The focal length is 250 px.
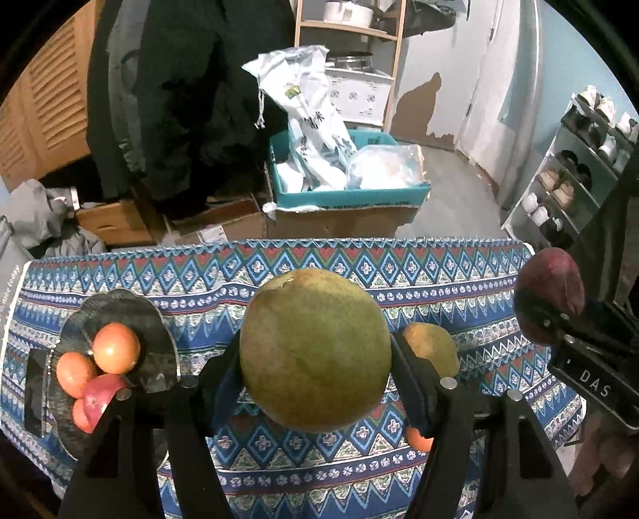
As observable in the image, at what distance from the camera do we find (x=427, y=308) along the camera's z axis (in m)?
0.318

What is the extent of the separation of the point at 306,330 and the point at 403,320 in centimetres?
25.8

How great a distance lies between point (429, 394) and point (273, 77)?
0.497m

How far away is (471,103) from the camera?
3.951 feet

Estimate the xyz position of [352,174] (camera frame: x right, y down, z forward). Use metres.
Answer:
(0.078, -0.210, 0.511)

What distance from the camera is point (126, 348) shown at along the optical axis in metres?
0.204

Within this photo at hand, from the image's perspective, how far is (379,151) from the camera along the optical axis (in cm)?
48.8

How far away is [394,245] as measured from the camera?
34.7 centimetres

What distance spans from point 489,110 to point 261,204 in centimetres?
167.7

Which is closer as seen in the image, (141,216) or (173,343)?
(173,343)

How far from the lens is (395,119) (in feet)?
4.496

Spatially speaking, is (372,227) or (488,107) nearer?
(372,227)

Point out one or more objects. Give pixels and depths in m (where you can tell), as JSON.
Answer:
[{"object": "red apple", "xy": [96, 403]}, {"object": "shoe rack", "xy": [571, 180]}, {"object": "dark plate", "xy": [156, 339], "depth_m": 0.251}, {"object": "large green pear", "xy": [316, 351], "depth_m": 0.079}, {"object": "patterned tablecloth", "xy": [278, 268]}, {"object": "yellow pear", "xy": [433, 347], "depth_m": 0.231}]

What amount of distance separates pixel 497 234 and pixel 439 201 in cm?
37.1

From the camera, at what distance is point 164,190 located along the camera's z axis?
45.3cm

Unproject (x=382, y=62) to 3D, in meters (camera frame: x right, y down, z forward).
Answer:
(0.201, -0.648, 0.544)

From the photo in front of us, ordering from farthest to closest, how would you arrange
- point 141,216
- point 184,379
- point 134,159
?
point 141,216, point 134,159, point 184,379

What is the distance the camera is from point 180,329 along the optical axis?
26.4 centimetres
